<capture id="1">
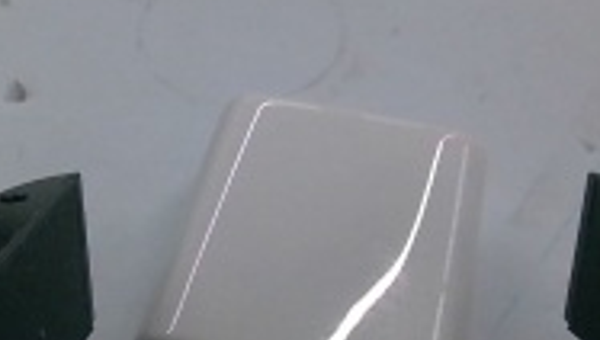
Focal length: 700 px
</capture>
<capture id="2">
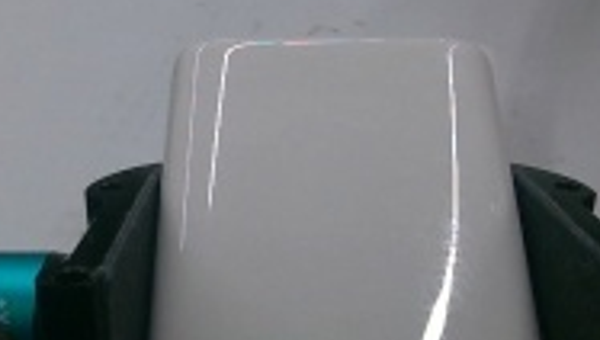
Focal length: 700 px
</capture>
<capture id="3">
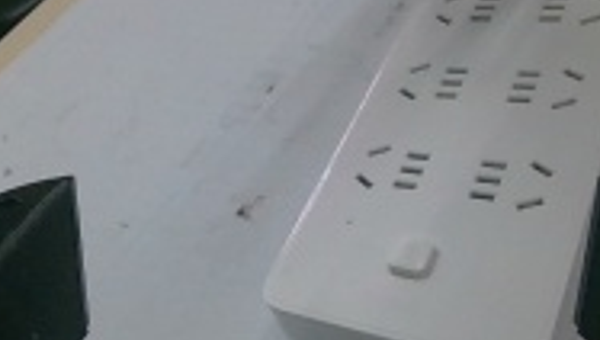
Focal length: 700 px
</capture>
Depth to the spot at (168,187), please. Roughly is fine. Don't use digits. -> thirty-one centimetres
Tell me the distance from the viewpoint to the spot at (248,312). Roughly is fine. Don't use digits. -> twenty-five centimetres
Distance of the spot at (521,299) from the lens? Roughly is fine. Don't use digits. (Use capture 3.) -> nineteen centimetres
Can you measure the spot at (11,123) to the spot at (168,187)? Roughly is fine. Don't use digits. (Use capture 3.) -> fourteen centimetres
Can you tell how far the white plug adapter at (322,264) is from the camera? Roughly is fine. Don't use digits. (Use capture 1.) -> ten centimetres
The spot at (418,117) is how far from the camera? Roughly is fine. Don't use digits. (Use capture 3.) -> twenty-five centimetres
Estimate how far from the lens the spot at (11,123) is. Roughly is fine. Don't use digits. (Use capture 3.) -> forty centimetres
